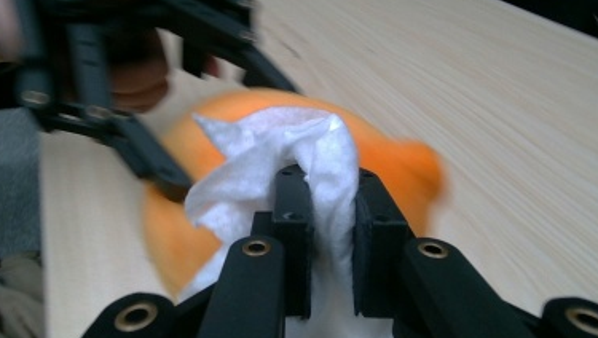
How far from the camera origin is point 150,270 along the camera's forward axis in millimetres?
207

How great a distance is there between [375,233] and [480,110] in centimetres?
29.7

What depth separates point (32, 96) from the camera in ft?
0.417

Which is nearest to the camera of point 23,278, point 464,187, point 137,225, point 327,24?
point 137,225

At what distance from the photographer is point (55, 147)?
279mm

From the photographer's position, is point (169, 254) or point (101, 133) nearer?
point (169, 254)

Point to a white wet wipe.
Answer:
(271, 174)

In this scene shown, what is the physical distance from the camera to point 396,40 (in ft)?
1.347

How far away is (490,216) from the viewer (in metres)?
0.239

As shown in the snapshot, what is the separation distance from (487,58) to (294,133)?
368 millimetres

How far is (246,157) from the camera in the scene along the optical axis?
108mm

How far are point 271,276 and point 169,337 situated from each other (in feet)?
0.060

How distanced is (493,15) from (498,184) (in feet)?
1.047

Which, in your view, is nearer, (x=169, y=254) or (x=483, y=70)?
(x=169, y=254)

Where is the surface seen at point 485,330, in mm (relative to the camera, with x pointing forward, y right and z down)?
(49, 26, 23)

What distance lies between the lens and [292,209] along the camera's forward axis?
0.253 feet

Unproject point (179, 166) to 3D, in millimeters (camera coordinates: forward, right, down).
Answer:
(115, -40, -1)

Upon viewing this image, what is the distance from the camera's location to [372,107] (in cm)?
32.1
